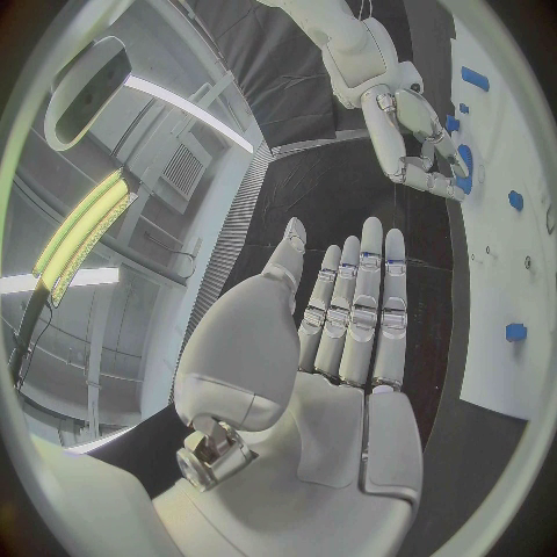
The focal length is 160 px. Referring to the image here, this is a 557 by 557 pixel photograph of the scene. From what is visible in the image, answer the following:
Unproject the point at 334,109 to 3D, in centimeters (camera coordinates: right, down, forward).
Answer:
(40.7, -103.5, 87.7)

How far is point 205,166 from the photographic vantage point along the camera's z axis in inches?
82.13

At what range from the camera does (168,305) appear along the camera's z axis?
6.034 ft

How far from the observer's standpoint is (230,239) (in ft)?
4.67

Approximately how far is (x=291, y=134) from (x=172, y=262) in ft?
7.04

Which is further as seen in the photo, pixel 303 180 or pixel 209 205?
pixel 209 205

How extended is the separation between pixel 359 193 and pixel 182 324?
1912 millimetres

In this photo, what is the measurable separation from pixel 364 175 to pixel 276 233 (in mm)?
656

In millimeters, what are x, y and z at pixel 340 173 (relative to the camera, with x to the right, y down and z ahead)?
(391, -563, 896)

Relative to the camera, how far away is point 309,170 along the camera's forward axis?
105.5 cm

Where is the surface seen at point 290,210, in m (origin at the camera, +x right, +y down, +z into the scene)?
(0.067, -0.391, 1.051)

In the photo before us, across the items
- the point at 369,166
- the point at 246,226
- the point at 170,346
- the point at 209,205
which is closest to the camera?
the point at 369,166

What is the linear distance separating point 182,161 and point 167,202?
53.1 cm

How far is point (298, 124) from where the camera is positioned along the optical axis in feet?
3.35

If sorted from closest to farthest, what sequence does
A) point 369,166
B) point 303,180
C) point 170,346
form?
point 369,166, point 303,180, point 170,346

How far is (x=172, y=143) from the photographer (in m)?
1.50

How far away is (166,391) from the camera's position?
1.43 m

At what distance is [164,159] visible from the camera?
4.910ft

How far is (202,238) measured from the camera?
179.7 centimetres

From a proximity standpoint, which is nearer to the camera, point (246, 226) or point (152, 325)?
point (246, 226)

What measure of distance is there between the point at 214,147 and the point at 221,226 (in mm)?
1472

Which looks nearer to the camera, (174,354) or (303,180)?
(303,180)

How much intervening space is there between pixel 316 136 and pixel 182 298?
197.0 cm
